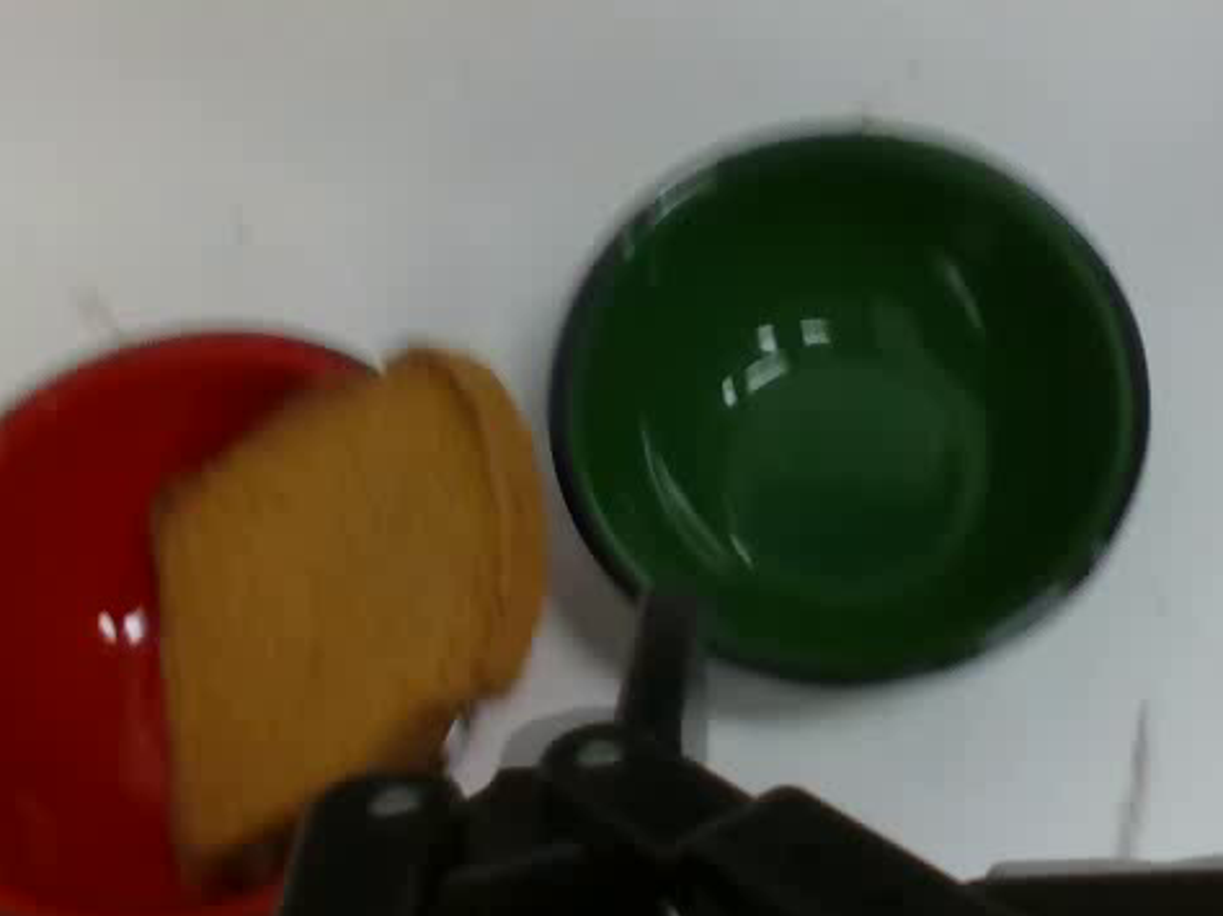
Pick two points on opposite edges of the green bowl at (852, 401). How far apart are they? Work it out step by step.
Real span ≈ 15.4 cm
Opposite edges: (610, 241), (1093, 572)
Apparent span = √((1093 - 610)² + (572 - 241)²) = 586 px
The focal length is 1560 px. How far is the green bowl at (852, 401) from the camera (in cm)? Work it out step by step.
Depth = focal length × real span / apparent span = 1560 × 15.4 / 586 = 41.0 cm
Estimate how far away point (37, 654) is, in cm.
39.9
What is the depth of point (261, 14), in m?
0.52
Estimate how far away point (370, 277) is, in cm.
47.4
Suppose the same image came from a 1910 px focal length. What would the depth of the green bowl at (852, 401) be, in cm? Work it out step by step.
Depth = focal length × real span / apparent span = 1910 × 15.4 / 586 = 50.2 cm
